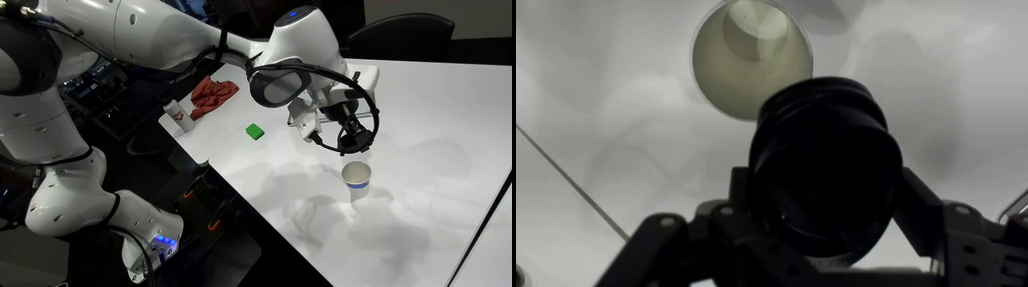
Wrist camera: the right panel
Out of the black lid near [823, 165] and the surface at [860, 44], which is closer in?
black lid near [823, 165]
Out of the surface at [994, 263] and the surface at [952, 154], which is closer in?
surface at [994, 263]
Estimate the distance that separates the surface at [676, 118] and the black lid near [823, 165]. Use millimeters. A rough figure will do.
222
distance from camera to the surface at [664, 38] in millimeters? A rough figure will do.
298
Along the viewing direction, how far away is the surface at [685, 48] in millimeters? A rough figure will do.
302
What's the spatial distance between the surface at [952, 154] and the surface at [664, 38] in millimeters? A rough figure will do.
283
